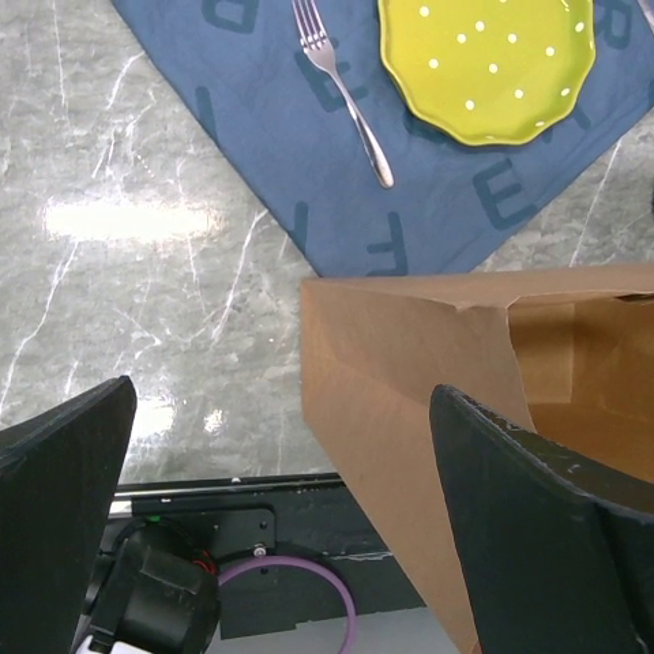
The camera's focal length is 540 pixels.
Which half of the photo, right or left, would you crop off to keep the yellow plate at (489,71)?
Left
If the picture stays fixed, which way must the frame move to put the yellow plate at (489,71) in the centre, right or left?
Right
